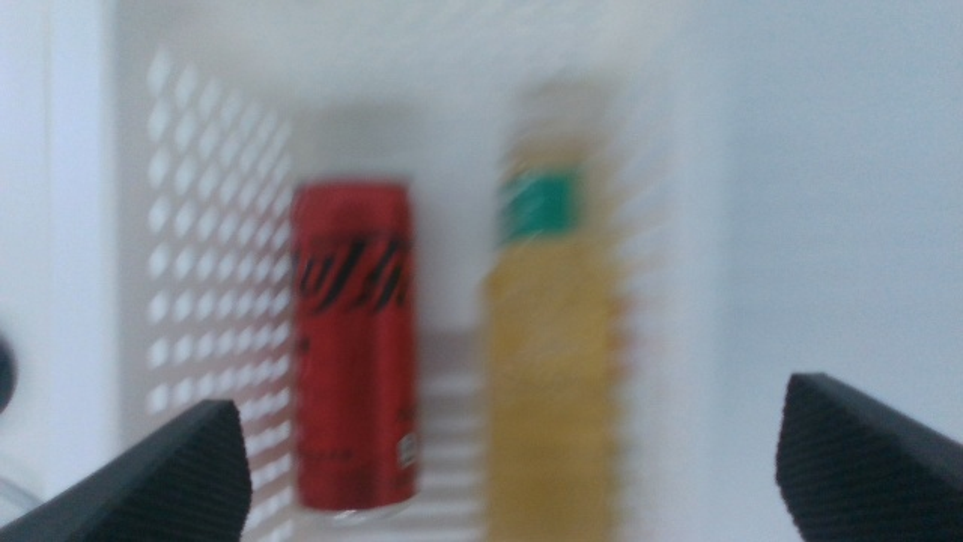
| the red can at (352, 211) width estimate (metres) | 0.049 |
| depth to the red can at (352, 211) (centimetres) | 27.8 |
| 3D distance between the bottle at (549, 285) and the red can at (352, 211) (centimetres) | 8.6 |
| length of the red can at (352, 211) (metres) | 0.134 |
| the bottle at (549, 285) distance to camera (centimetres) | 27.8 |
